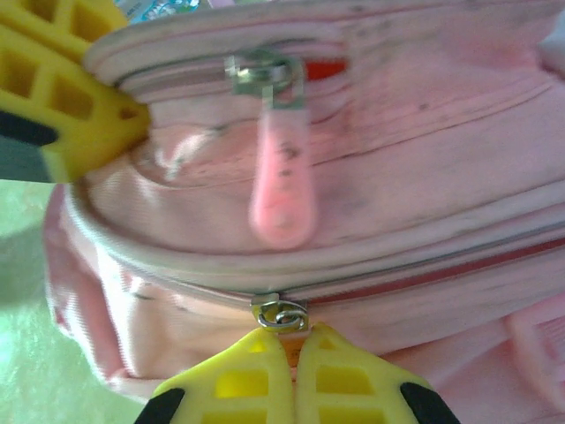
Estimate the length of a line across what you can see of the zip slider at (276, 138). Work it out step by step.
True size ~ 4.5 cm
Edges: (263, 50), (292, 248)
Apparent size = sqrt((292 - 263)**2 + (248 - 50)**2) = 200 px
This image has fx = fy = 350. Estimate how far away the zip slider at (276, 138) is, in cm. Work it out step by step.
Depth = focal length * true size / apparent size = 350 * 4.5 / 200 = 7.9 cm
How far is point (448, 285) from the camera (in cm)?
8.9
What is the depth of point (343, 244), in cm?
8.3
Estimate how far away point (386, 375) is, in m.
0.066
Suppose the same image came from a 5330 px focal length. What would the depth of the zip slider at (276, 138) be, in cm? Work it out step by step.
Depth = focal length * true size / apparent size = 5330 * 4.5 / 200 = 119.9 cm
